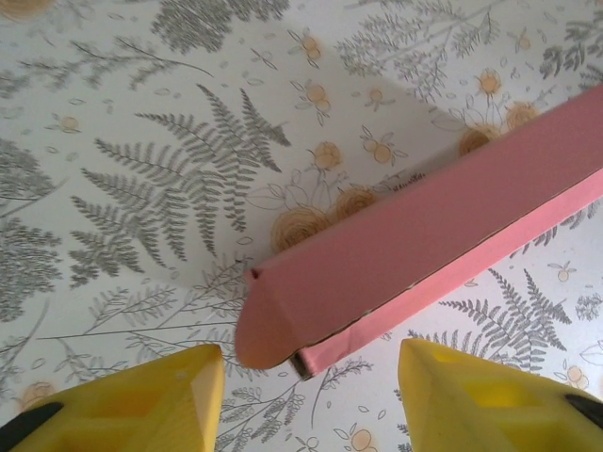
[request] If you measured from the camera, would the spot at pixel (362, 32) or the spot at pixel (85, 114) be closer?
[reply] The spot at pixel (85, 114).
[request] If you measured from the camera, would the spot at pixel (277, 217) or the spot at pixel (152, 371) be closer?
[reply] The spot at pixel (152, 371).
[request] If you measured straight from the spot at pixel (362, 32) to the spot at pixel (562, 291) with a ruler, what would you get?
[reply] 9.2 inches.
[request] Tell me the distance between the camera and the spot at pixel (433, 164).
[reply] 10.1 inches.
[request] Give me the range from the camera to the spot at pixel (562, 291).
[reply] 10.1 inches.
